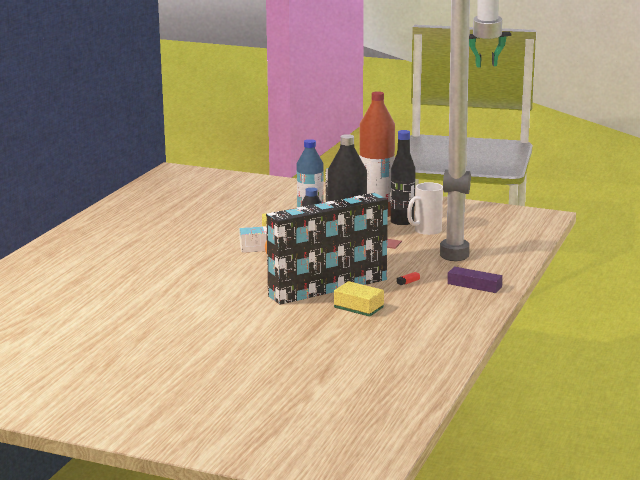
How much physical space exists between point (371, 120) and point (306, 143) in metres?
0.172

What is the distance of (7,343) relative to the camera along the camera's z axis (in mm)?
2623

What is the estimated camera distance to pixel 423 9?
745.9 centimetres

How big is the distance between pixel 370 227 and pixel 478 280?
26.2 centimetres

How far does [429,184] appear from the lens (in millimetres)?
3202

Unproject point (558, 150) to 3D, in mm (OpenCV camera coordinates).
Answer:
(1092, -410, 6015)

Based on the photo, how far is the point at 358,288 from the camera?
277.1 cm

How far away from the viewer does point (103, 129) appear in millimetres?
3399

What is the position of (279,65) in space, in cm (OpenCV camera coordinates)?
(-16.9, -72.9, 549.1)

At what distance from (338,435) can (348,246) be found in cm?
65.2

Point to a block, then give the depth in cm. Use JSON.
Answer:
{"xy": [475, 279], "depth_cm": 285.8}

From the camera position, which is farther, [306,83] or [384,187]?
[306,83]

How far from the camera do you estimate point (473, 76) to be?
4514 mm

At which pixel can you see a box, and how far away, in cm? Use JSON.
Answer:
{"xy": [326, 247], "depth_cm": 280.8}

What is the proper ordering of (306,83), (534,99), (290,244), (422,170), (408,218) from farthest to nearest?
(534,99)
(306,83)
(422,170)
(408,218)
(290,244)

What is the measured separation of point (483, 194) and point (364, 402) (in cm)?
315.6

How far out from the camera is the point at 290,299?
2.803 meters

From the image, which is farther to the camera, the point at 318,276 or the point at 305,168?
the point at 305,168

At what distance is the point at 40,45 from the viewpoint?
121.34 inches
